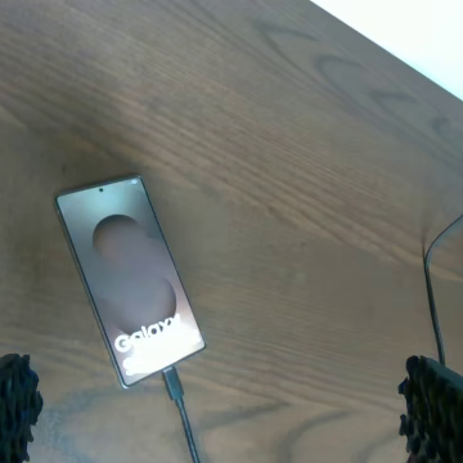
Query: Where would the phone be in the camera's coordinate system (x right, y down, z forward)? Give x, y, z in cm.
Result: [-6.2, 8.4, 33.8]
